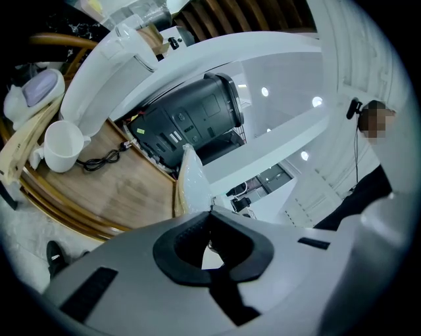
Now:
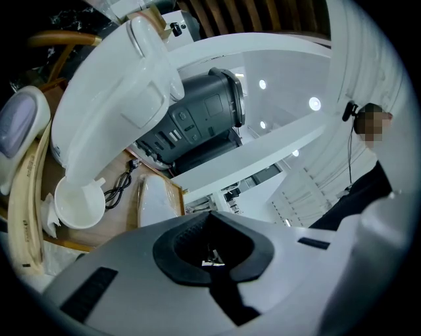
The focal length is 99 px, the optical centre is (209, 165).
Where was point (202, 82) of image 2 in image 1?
[199, 85]
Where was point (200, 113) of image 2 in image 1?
[198, 114]
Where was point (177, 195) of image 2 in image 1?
[170, 188]
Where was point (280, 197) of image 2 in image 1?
[293, 205]
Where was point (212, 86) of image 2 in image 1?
[208, 87]
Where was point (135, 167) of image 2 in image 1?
[125, 148]
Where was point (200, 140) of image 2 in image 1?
[202, 142]
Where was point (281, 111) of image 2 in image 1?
[285, 115]
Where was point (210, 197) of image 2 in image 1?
[214, 201]
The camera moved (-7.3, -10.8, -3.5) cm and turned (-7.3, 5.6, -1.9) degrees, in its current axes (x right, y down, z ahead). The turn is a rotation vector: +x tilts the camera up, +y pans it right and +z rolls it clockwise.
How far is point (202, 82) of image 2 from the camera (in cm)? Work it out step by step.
In image 1: (199, 85)
Lens distortion: too large to triangulate
Depth by eye ≈ 58.5 cm
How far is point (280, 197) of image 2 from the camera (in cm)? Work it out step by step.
In image 1: (293, 205)
Lens distortion: too large to triangulate
Depth by eye ≈ 347.6 cm
